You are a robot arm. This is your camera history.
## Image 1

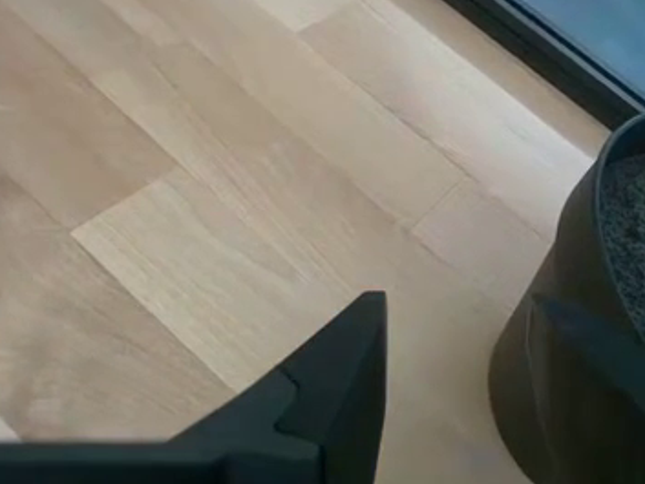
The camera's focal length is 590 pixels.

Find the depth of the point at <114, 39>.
~269 millimeters
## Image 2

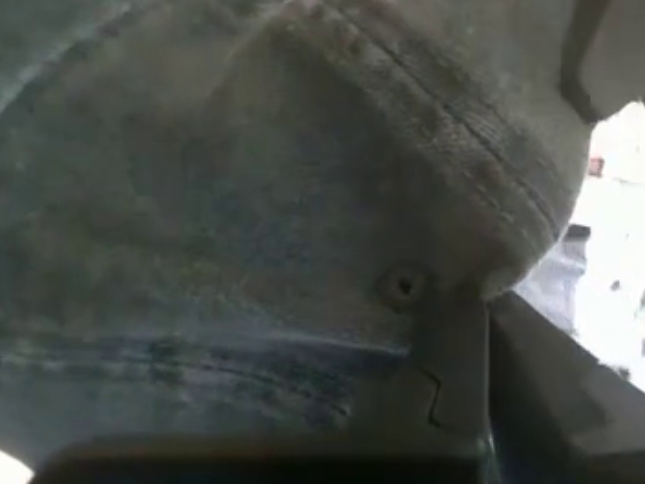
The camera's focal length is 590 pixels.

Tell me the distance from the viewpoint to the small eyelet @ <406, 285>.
~110 millimeters
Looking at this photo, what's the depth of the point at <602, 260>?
~4245 millimeters
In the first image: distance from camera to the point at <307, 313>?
~219 millimeters
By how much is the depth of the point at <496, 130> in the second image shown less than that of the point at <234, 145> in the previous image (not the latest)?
150 millimeters
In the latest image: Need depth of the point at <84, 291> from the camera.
~127 millimeters
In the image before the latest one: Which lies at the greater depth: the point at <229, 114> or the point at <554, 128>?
The point at <554, 128>
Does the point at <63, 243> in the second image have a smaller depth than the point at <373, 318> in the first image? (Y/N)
N
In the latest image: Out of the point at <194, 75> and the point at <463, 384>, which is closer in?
The point at <463, 384>
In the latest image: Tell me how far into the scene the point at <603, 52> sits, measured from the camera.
~109 millimeters
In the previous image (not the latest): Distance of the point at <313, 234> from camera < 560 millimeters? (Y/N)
Y
